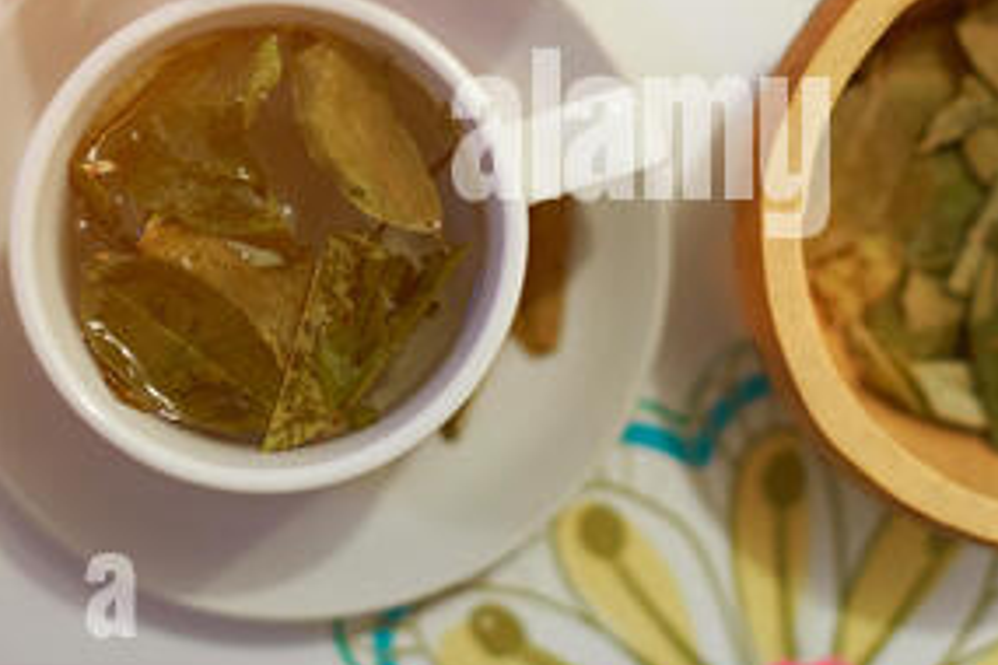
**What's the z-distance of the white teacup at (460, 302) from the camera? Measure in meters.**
0.437 meters.

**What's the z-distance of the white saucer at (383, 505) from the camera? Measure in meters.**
0.468 meters.

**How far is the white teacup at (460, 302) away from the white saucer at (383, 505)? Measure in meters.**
0.055 meters.

